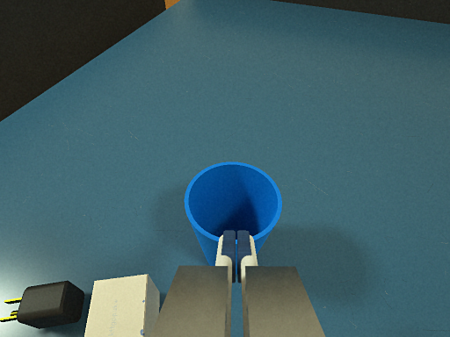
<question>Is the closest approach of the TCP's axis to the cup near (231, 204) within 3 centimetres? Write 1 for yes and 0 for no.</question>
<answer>1</answer>
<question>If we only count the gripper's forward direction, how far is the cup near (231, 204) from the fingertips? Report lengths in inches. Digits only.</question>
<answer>4.5</answer>
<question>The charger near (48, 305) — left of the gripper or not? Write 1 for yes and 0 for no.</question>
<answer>1</answer>
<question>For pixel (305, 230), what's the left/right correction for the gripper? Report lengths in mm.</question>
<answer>74 right</answer>
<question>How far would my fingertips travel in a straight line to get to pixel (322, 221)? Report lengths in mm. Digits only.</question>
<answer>184</answer>
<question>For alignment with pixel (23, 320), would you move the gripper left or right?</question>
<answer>left</answer>
